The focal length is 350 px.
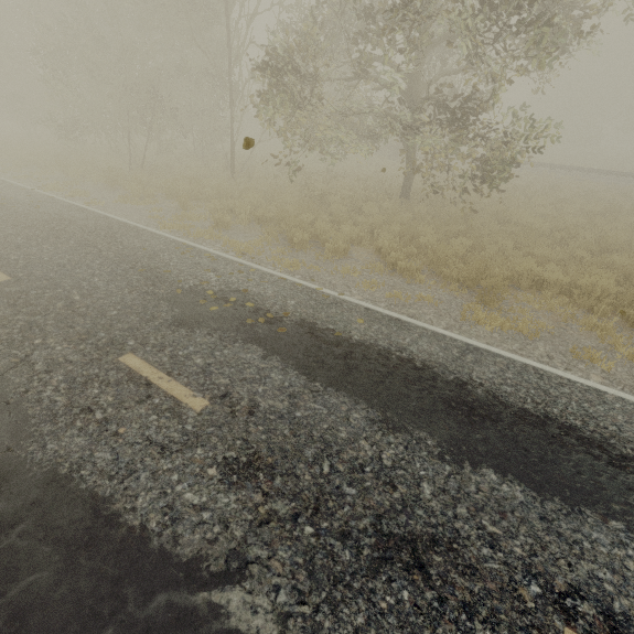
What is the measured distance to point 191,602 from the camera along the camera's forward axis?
7.61 feet

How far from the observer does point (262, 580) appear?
2.46 meters

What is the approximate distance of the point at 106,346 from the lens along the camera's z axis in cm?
467

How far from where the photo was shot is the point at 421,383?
14.9 ft

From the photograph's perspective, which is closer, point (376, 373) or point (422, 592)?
point (422, 592)

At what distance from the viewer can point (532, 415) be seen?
4.19 meters

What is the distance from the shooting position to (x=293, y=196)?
13190mm

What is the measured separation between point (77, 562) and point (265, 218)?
31.8 ft

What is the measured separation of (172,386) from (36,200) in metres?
10.6

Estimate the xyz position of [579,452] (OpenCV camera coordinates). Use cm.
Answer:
(279, 145, 372)

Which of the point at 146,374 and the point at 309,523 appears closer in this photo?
the point at 309,523

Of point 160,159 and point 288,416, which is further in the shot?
point 160,159

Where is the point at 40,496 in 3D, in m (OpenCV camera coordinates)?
(-2.32, 1.51, 2.88)

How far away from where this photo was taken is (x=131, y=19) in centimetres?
1943

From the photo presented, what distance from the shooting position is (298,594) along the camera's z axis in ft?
7.87

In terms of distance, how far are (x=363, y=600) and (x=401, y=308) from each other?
5088 mm

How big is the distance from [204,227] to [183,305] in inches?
207

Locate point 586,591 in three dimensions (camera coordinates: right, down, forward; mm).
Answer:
(1981, 2025, 2543)

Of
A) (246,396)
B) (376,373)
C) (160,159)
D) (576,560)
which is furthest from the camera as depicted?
(160,159)

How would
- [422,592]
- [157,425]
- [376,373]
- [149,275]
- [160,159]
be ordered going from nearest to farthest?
1. [422,592]
2. [157,425]
3. [376,373]
4. [149,275]
5. [160,159]

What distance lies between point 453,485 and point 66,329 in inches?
209

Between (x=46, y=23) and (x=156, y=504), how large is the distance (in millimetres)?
23512
